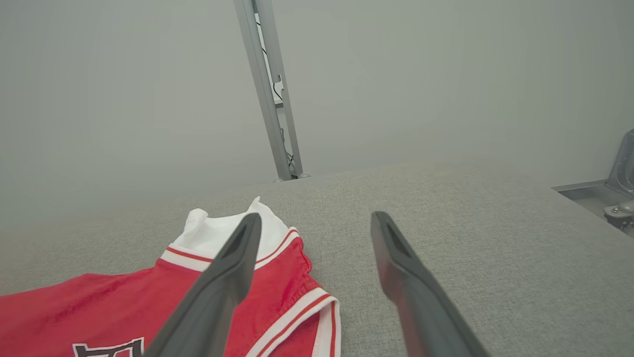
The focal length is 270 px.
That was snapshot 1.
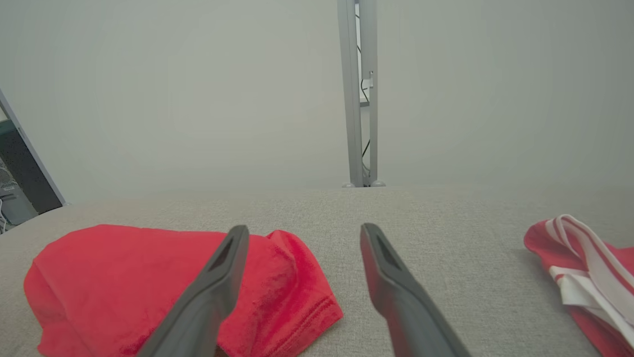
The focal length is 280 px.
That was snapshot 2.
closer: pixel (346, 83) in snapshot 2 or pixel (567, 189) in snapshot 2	pixel (567, 189) in snapshot 2
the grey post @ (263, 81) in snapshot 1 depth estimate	66.3 cm
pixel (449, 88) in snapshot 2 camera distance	62.7 cm
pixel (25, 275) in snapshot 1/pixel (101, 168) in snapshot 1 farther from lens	pixel (101, 168) in snapshot 1
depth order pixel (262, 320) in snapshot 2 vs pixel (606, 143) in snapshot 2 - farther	pixel (606, 143) in snapshot 2
